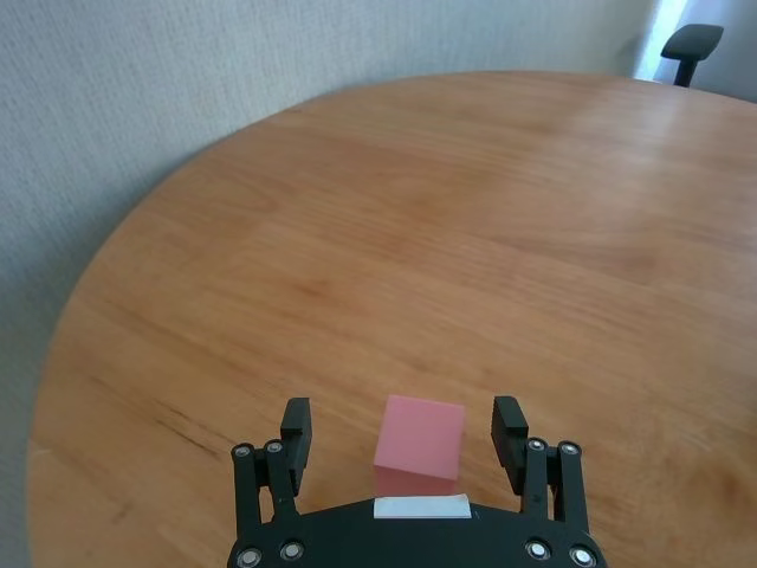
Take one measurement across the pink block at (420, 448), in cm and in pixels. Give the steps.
True size: about 2.9 cm
Endpoints: (378, 444), (459, 453)
Size in the image = sqrt((459 - 378)^2 + (453 - 444)^2) = 81 px
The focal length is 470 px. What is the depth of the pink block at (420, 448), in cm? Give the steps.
Depth = focal length * true size / size in the image = 470 * 2.9 / 81 = 16.8 cm
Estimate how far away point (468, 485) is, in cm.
18.7
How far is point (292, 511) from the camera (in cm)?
11.8
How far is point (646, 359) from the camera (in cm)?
22.7
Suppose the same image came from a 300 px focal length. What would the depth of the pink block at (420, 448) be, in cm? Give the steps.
Depth = focal length * true size / size in the image = 300 * 2.9 / 81 = 10.7 cm
